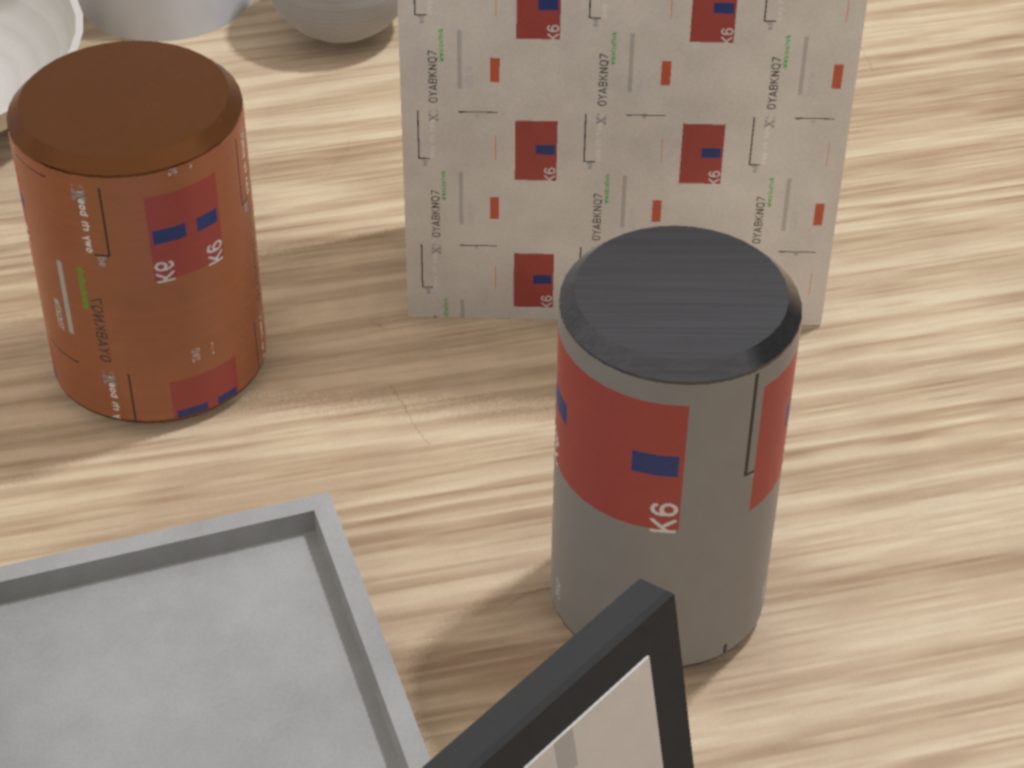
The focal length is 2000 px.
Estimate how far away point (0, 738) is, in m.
0.57
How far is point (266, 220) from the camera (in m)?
0.77
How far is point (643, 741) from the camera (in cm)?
36.5
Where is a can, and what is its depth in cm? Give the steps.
Location: (671, 428)
Endpoints: (555, 429), (782, 459)
Size in pixels = √((782 - 555)² + (459 - 429)²) = 229 px
Actual size ≈ 6.4 cm
Depth = focal length × actual size / size in pixels = 2000 × 6.4 / 229 = 55.9 cm
